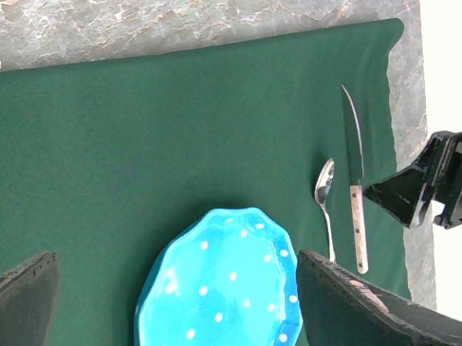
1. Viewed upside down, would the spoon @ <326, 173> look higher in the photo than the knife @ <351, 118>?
yes
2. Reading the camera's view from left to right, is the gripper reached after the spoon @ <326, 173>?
no
